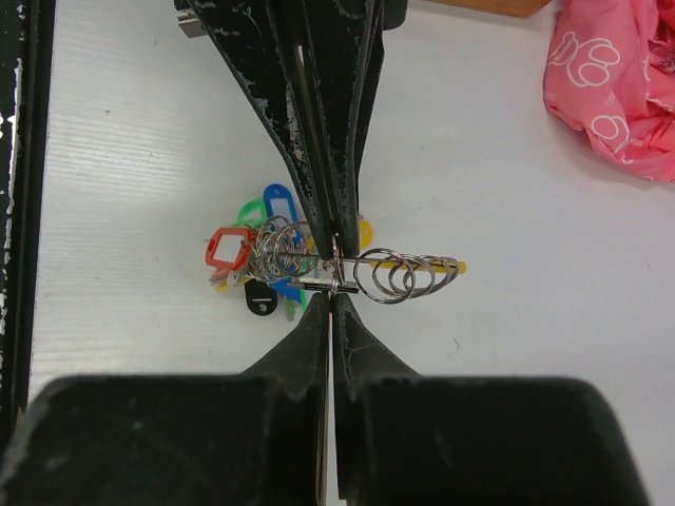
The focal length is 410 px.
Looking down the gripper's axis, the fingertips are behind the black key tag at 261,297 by 0.074 m.
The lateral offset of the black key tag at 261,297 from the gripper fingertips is 0.050 m to the left.
